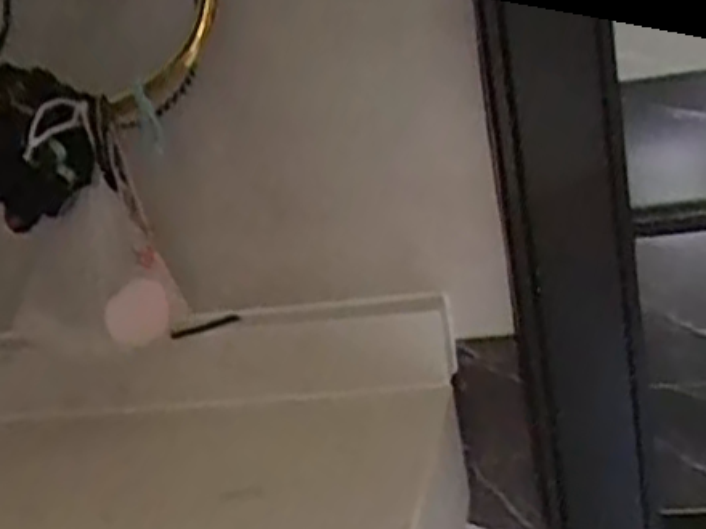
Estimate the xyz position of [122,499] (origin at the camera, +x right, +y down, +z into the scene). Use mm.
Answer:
(-126, 129, 535)

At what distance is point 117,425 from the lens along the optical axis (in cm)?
65.5

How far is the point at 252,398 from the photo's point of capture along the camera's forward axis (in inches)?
25.48

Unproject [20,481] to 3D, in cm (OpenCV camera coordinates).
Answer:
(-20.6, 13.4, 60.5)

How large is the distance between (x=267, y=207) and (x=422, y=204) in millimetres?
112

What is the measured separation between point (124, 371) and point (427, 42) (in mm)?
288

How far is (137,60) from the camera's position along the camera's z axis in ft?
1.972

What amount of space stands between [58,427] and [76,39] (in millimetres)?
260

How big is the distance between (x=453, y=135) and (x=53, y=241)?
249 mm

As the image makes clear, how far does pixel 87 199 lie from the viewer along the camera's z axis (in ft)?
1.822

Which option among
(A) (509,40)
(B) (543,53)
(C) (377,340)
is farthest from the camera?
(C) (377,340)

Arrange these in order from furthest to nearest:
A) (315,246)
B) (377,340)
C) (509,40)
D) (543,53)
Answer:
(315,246)
(377,340)
(509,40)
(543,53)

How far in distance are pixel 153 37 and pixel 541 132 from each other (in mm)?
240

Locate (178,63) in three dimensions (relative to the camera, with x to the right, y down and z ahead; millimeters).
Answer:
(-99, -115, 560)

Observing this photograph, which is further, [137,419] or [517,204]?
[137,419]

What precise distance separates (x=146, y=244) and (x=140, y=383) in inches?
4.54

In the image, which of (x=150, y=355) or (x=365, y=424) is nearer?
(x=365, y=424)

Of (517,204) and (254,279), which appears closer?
(517,204)

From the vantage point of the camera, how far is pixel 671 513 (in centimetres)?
188.5

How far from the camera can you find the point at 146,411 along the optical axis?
0.660 metres

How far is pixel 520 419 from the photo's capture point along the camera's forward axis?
25.47 inches

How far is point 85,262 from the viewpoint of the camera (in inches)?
22.49

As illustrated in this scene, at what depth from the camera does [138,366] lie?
0.639m
